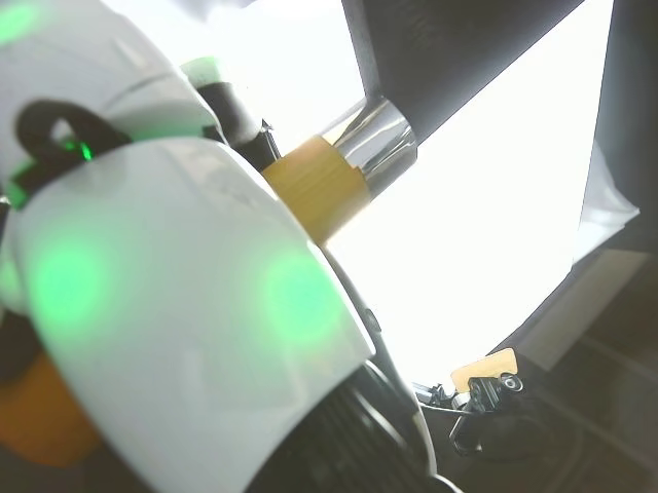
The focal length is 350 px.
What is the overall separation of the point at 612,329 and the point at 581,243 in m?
1.504

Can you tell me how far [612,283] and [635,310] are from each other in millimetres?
172

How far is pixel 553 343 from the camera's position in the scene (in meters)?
1.791

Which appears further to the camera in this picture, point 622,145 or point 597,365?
point 597,365

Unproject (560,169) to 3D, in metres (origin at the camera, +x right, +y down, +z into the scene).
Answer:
(0.324, -0.158, 0.492)

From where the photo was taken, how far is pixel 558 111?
42.3cm

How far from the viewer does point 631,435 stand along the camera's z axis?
5.095ft

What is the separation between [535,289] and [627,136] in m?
0.282

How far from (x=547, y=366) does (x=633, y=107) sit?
1.641 meters

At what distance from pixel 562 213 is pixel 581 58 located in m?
0.239

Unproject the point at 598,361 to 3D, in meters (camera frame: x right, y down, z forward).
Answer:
(1.332, 0.439, 1.716)

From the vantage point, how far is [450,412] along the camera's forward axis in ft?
1.129

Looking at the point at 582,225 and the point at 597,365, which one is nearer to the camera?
the point at 582,225

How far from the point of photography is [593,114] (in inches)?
18.09

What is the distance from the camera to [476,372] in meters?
0.331

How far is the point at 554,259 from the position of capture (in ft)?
2.035

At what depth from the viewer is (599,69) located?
0.416m

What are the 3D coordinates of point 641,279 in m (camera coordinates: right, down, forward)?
(1.623, 0.019, 1.789)

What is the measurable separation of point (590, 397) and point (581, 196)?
5.269 ft

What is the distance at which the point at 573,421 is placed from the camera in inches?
66.15
